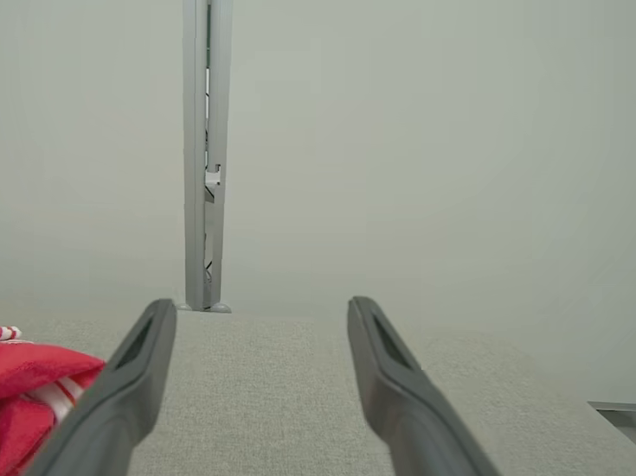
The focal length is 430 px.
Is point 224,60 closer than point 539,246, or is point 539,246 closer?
point 224,60

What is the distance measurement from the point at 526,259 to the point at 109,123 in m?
0.769

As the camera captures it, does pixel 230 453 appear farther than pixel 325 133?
No

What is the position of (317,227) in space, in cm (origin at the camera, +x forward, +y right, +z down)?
(77.1, -0.4, -1.7)

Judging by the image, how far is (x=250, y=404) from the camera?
33.5cm

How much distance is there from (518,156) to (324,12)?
40.4 cm

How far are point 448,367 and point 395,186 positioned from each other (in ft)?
1.242

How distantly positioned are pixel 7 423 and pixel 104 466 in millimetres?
220

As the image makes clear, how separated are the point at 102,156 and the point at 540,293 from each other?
2.716 feet

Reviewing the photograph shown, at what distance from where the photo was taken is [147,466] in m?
0.259

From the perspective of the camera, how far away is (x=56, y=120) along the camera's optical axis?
0.635 metres

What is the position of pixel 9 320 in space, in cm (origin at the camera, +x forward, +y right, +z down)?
(40.7, -32.5, 8.8)

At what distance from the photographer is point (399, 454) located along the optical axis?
0.078m

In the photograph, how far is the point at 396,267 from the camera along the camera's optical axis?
0.812 meters

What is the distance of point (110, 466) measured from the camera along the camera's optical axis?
6.3cm

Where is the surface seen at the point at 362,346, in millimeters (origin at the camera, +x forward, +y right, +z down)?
(95, 9, 24)

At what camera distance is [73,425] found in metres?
0.063

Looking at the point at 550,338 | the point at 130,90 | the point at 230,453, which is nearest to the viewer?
the point at 230,453

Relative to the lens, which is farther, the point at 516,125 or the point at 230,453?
the point at 516,125

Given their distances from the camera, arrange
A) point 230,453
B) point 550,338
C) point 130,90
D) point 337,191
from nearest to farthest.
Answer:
point 230,453 < point 130,90 < point 337,191 < point 550,338

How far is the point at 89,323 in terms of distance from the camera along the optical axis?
428 millimetres

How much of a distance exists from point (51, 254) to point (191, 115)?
1.161 ft

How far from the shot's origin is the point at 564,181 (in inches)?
31.45
